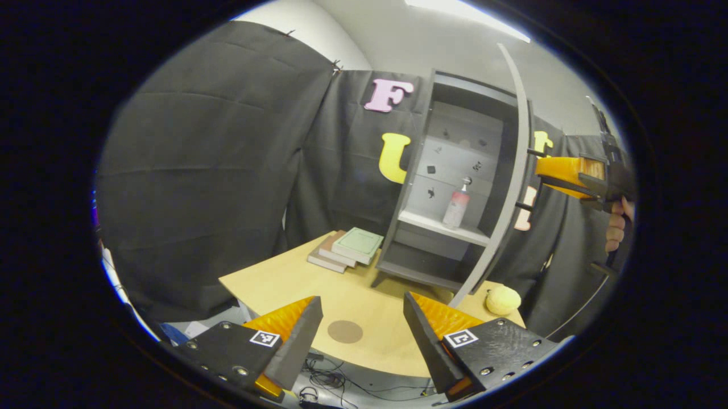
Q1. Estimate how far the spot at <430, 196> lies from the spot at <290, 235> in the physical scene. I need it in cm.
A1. 99.4 centimeters

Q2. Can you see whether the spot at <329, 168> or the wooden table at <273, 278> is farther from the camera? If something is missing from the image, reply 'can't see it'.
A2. the spot at <329, 168>

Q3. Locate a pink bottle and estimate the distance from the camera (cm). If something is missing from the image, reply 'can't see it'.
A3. <456, 205>, 55.7 centimeters

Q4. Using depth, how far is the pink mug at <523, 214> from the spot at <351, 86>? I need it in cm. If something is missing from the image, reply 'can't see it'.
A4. can't see it

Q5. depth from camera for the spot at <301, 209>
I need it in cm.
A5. 117.6 centimeters

